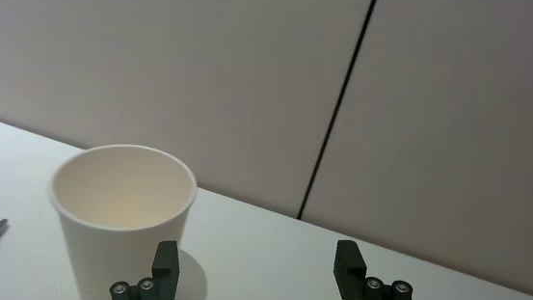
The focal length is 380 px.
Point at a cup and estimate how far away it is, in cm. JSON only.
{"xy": [122, 199], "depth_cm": 27.7}
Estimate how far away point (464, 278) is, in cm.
38.0
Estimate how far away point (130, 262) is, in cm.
21.4
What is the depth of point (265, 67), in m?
0.34
